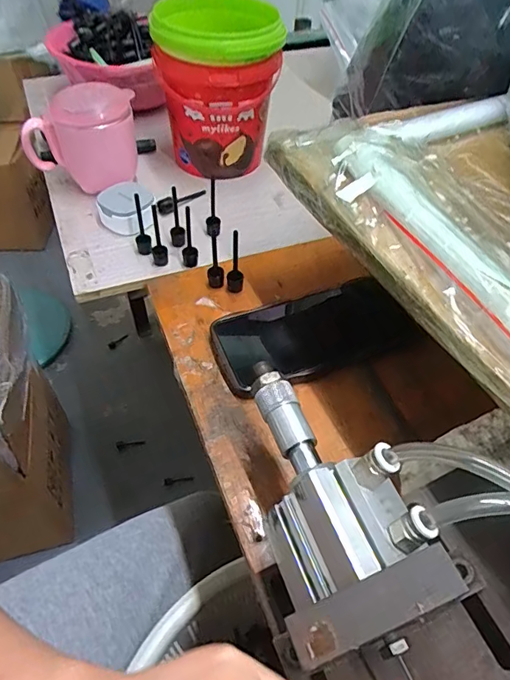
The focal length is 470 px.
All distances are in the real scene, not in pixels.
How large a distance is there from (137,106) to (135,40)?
76mm

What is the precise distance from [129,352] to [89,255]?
2.681 ft

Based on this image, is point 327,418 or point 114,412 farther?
point 114,412

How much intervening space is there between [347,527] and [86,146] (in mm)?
463

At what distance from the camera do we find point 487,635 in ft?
0.741

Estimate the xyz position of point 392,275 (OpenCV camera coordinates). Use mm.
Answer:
(77, -36, 264)

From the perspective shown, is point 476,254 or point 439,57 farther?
point 439,57

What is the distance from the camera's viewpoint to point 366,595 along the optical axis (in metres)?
0.187

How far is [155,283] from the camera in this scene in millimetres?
439

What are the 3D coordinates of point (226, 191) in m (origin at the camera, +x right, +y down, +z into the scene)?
(-0.032, -0.167, 0.534)

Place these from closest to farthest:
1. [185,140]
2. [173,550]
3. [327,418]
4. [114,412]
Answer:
[327,418]
[173,550]
[185,140]
[114,412]

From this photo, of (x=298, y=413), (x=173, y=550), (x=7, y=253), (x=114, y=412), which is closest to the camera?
(x=298, y=413)

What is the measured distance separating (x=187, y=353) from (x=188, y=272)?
9.7 cm

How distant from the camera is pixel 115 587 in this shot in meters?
0.421

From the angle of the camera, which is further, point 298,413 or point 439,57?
point 439,57

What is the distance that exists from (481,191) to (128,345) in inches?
42.77

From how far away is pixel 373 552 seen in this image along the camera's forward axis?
0.675 feet

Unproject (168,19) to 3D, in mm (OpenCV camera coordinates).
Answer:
(-86, -319, 471)

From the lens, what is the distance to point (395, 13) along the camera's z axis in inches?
15.53

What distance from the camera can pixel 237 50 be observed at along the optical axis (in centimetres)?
44.6

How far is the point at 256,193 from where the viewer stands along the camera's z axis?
1.769 feet

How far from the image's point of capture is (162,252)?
0.450 metres

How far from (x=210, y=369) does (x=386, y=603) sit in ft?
0.747
